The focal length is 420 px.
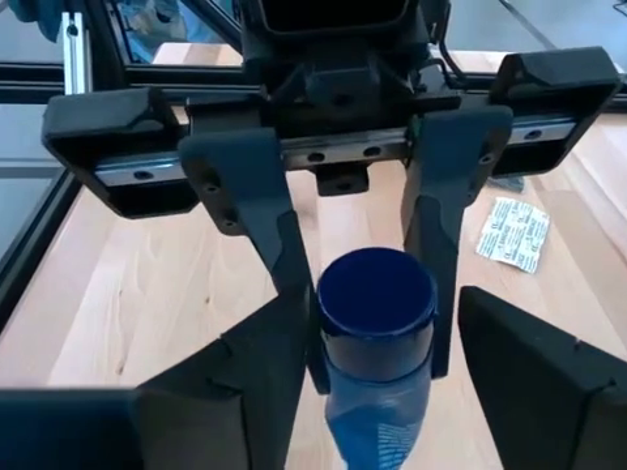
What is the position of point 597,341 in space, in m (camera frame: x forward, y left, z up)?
(0.315, -0.224, -0.084)

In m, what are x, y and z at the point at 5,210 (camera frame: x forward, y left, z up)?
(1.620, 1.106, 0.087)

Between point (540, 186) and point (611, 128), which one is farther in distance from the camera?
point (611, 128)

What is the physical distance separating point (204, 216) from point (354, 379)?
0.332 metres

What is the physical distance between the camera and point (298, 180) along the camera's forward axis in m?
0.449

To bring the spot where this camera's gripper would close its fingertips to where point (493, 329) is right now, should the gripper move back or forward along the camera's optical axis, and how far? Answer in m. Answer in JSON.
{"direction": "back", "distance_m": 0.024}

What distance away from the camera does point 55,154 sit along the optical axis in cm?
13.5

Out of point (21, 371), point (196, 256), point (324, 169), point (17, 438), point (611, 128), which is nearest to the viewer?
point (17, 438)

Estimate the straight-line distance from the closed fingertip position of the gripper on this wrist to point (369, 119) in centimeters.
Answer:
7.0

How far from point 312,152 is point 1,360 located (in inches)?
11.52

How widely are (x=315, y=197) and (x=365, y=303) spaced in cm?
34.0

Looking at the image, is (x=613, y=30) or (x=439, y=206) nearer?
(x=439, y=206)

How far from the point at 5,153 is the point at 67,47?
1.725 meters

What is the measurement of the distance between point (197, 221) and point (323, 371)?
31.3cm

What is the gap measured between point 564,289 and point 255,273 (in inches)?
10.50

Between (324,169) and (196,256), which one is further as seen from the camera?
(196,256)

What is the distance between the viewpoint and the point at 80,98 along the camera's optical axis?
132 millimetres

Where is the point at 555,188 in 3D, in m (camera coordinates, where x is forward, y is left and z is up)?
(0.443, -0.266, 0.051)

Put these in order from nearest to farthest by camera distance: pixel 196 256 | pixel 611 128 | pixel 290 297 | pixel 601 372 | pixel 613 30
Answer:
pixel 601 372, pixel 290 297, pixel 196 256, pixel 611 128, pixel 613 30

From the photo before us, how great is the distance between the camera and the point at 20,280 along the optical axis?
0.361 m

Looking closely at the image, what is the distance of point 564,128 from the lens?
5.85 inches

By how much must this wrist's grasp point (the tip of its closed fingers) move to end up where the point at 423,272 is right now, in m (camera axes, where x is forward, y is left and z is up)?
(-0.008, -0.007, 0.009)

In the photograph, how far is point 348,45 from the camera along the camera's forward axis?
135 millimetres

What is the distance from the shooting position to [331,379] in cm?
11.2

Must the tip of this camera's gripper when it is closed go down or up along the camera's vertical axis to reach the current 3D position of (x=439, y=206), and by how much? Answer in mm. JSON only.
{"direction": "up", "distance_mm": 27}

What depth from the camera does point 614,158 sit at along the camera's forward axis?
0.482 m

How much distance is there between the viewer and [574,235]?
1.289 ft
